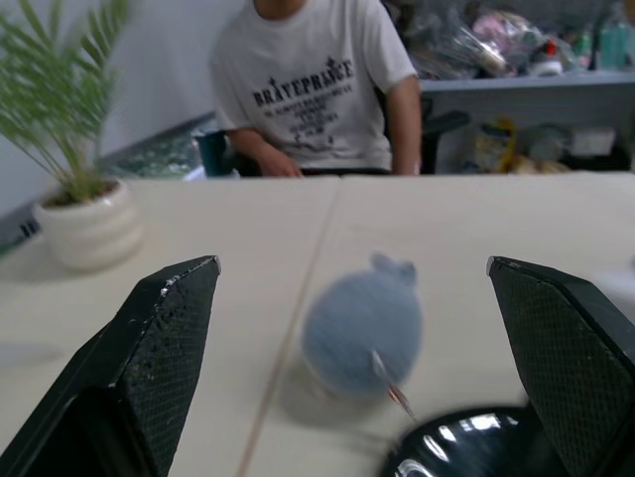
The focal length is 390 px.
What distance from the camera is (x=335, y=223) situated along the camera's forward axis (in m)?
0.449

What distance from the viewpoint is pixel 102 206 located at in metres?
0.414

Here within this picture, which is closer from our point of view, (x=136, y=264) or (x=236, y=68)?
(x=136, y=264)

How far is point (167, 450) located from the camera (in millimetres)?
68

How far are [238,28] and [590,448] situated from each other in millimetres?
1018

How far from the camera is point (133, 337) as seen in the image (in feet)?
0.206

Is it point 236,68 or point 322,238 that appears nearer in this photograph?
point 322,238

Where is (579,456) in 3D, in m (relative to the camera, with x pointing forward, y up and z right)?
(0.067, -0.038, 0.046)

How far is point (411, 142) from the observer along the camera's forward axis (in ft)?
2.994

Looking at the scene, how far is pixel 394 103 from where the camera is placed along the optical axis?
2.944ft

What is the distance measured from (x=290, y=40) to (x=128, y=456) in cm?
94.9

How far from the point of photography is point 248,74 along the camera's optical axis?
925 mm

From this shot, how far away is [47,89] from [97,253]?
0.166 meters

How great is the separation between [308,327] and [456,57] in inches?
51.53

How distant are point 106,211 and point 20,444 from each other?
414 millimetres

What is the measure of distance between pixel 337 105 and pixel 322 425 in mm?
821

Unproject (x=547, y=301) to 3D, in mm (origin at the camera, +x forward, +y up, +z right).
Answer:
(77, -12, 46)

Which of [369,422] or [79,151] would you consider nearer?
[369,422]

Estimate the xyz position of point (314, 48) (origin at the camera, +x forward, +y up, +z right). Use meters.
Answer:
(0.873, 0.436, -0.005)

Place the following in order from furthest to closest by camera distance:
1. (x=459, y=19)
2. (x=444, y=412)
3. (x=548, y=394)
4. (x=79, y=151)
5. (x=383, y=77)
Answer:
(x=459, y=19), (x=383, y=77), (x=79, y=151), (x=444, y=412), (x=548, y=394)

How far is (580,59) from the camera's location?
1223mm

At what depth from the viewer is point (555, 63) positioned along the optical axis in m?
1.180

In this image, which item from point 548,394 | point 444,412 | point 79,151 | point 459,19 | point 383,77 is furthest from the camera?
point 459,19
